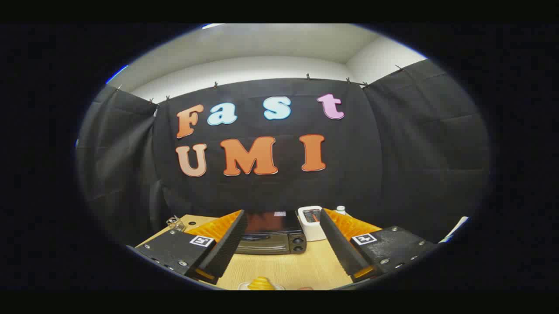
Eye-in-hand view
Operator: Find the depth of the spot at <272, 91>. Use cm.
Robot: 82.1
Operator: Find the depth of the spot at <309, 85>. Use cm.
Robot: 77.0
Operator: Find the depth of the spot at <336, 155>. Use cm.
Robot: 77.6
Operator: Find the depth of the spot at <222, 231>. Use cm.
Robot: 9.4
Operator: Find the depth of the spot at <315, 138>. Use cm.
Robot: 79.7
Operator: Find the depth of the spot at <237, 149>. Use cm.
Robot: 90.1
